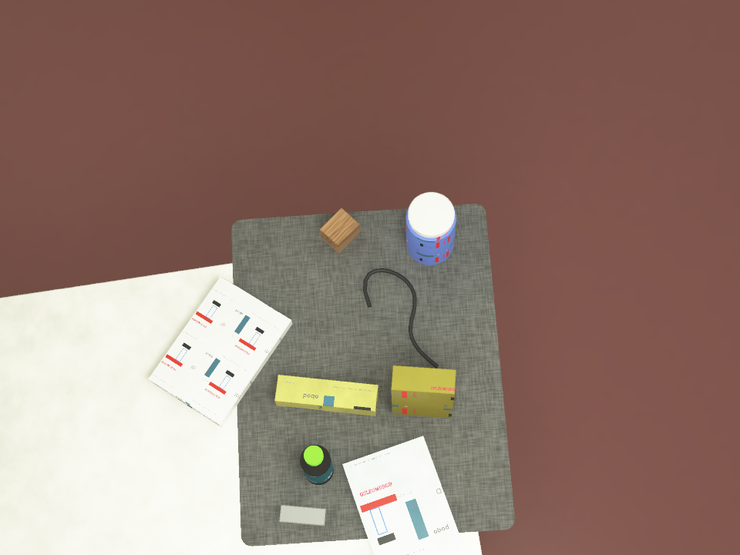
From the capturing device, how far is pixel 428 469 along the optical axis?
86.34 inches

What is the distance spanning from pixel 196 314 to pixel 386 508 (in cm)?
45.8

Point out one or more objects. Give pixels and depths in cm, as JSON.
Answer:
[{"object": "box", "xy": [327, 395], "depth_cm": 221.1}, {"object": "block", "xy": [340, 230], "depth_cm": 229.4}]

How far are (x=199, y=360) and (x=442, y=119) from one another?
1.31 meters

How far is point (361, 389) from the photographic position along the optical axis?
7.258 ft

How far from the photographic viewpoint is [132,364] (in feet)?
7.47

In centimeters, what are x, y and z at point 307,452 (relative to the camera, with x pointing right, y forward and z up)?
(-9.8, 208.6, -27.3)

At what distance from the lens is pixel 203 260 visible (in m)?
3.26

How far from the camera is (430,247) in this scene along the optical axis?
222.7cm

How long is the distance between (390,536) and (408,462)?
12.4 centimetres

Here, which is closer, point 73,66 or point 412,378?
point 412,378

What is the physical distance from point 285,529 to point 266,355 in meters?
0.29

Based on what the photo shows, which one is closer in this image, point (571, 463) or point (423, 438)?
point (423, 438)

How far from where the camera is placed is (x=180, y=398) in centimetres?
223.3

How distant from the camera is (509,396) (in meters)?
3.13

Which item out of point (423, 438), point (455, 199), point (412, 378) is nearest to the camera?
point (412, 378)

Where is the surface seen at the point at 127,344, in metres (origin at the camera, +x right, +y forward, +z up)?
(-0.413, 2.288, -0.115)

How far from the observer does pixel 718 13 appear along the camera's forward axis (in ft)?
11.25
